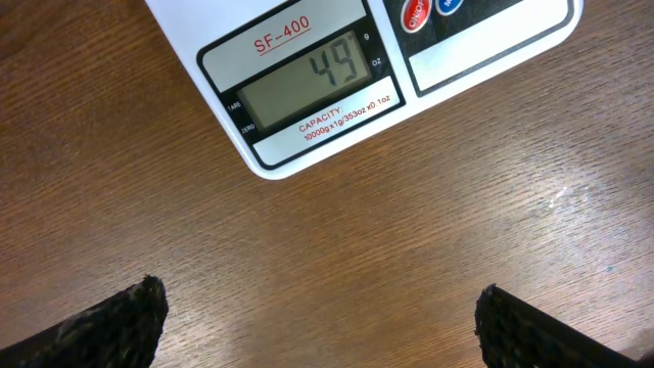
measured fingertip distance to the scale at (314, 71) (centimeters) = 8.8
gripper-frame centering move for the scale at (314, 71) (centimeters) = 0.5 to the left, then 5.5 up
